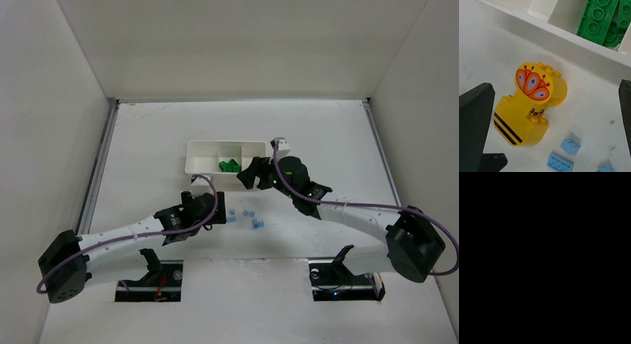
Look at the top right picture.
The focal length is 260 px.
Looking through the camera, the blue bricks at (560, 164) is about 294 millimetres away.
In reality, the blue bricks at (560, 164) is 19 millimetres wide.
